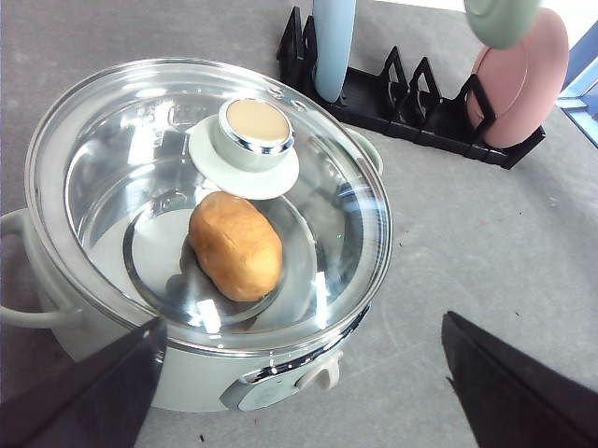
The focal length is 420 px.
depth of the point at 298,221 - 16.3 inches
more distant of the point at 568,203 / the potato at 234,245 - The point at 568,203
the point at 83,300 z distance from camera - 8.6 inches
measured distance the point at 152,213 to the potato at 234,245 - 4.0 inches
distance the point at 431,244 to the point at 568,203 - 13.7 inches
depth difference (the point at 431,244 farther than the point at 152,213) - 6.8 inches
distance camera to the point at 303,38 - 22.1 inches
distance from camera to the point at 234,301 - 13.9 inches
